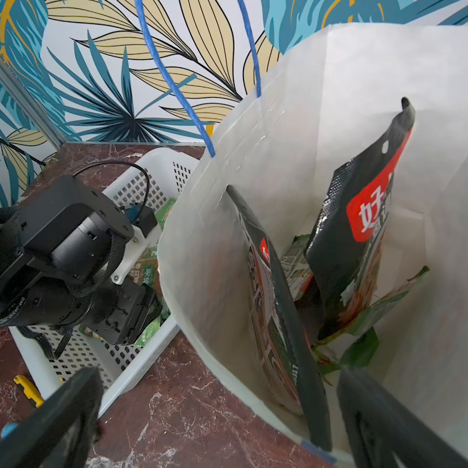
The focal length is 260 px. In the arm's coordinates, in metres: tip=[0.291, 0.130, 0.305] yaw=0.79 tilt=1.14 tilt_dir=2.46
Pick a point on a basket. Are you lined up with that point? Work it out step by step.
Basket: pixel (92, 355)
Spot straight below the gripper: (268, 430)
Gap right in the image ≈ -0.255 m
Gap up in the image ≈ 0.085 m
Image right, in the arm's axes = (cos(yaw), sin(yaw)) = (cos(0.79), sin(0.79)) = (0.704, 0.710)
Image up, in the arm's axes = (-sin(yaw), cos(yaw)) = (-0.710, 0.704)
Move = gap right · image right + gap up · image up = -0.255 · (0.704, 0.710) + 0.085 · (-0.710, 0.704) = (-0.240, -0.121) m
Target = tip + move = (0.291, 0.130) + (-0.240, -0.121) = (0.051, 0.009) m
Distance to move = √((-0.240)² + (-0.121)²) = 0.269 m
Lined up (within 0.02 m)? 0.269 ≥ 0.02, so no
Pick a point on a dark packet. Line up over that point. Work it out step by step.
Dark packet: pixel (308, 397)
Spot straight below the gripper: (268, 430)
Gap right in the image ≈ 0.035 m
Gap up in the image ≈ 0.002 m
Image right, in the arm's axes = (cos(yaw), sin(yaw)) = (cos(0.79), sin(0.79)) = (0.704, 0.710)
Image up, in the arm's axes = (-sin(yaw), cos(yaw)) = (-0.710, 0.704)
Move = gap right · image right + gap up · image up = 0.035 · (0.704, 0.710) + 0.002 · (-0.710, 0.704) = (0.023, 0.026) m
Target = tip + move = (0.291, 0.130) + (0.023, 0.026) = (0.314, 0.156) m
Distance to move = √(0.023² + 0.026²) = 0.035 m
Lined up before the move (within 0.02 m)? 0.035 ≥ 0.02, so no
